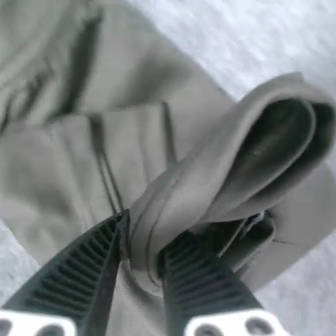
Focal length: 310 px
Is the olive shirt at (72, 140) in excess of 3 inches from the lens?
yes
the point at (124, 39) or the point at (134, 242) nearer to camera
the point at (134, 242)
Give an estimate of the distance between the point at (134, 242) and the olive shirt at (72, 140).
approximately 2.8 inches
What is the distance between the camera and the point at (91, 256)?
approximately 4.0 inches
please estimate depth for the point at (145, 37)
approximately 6.3 inches
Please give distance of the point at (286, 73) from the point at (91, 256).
approximately 5.5 inches
